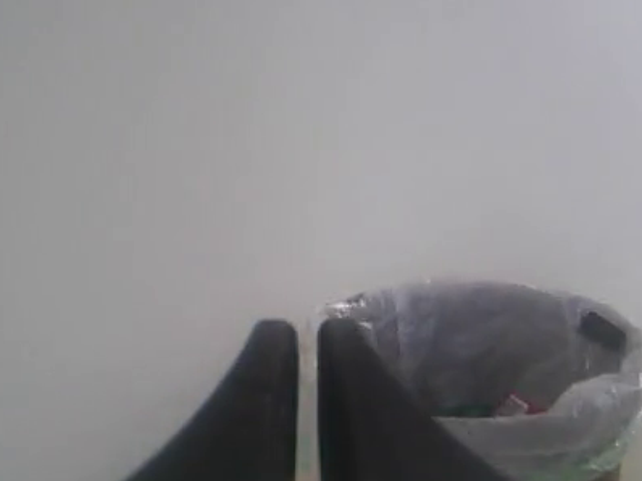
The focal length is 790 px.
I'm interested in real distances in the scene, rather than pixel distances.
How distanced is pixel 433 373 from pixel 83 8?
0.44m

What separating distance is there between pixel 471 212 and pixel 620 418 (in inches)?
19.57

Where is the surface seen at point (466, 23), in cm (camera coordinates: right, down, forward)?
(16.5, -24.5, 88.8)

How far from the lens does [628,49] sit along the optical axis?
3.445 feet

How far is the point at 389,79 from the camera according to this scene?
0.85m

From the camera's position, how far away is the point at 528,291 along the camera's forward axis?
689mm

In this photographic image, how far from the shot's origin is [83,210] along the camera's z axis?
27.88 inches

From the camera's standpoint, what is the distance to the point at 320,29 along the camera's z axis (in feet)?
2.58

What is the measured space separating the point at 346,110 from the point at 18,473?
46.9 cm

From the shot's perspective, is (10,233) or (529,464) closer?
(529,464)

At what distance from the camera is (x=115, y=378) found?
0.77 metres

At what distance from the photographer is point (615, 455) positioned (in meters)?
0.51

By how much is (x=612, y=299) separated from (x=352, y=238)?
0.49 meters

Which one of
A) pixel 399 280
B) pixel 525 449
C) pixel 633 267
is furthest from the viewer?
pixel 633 267

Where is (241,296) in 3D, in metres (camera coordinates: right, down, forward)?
(-0.083, 0.058, 0.828)

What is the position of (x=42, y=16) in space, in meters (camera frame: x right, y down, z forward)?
(-0.229, -0.184, 0.644)

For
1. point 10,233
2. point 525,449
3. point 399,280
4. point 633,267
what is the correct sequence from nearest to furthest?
point 525,449 → point 10,233 → point 399,280 → point 633,267

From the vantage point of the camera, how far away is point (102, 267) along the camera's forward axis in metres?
0.73

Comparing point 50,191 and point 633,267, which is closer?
point 50,191

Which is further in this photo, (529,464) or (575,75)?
(575,75)

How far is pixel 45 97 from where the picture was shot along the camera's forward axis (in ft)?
2.18

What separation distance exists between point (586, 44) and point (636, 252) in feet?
1.11

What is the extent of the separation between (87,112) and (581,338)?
45.2 centimetres
